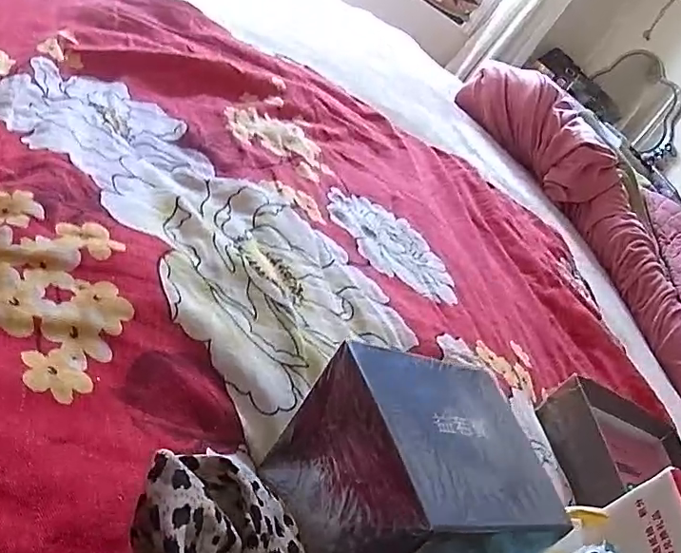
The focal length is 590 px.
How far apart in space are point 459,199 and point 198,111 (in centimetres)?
30.4

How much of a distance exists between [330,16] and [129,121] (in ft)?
3.362

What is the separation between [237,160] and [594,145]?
0.935 metres

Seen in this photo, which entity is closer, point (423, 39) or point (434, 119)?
point (434, 119)

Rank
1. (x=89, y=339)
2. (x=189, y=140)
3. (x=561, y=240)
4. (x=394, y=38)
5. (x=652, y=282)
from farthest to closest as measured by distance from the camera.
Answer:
1. (x=394, y=38)
2. (x=652, y=282)
3. (x=561, y=240)
4. (x=189, y=140)
5. (x=89, y=339)

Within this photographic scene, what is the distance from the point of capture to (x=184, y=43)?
18.57 inches

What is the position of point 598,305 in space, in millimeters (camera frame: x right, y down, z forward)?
(363, 17, 765)

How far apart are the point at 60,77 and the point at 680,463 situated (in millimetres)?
599

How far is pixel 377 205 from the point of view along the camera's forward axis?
46.5cm

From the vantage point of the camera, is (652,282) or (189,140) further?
(652,282)

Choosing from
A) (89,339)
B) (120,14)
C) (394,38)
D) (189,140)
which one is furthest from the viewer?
(394,38)

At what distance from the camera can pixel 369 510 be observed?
0.520 ft

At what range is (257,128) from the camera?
1.429 ft

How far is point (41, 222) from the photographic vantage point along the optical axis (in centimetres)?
21.5

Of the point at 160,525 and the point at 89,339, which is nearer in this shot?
the point at 160,525

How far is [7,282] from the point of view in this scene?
0.609ft

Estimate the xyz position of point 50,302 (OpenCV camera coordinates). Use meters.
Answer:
(-0.102, 0.006, 0.190)

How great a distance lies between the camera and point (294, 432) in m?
0.203

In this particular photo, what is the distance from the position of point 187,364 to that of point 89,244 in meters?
0.065

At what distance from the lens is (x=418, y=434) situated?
0.168 meters

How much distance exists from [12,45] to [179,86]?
0.419ft

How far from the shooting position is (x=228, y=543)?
0.112 metres

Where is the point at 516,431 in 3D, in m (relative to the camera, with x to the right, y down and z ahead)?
(0.066, 0.052, 0.203)
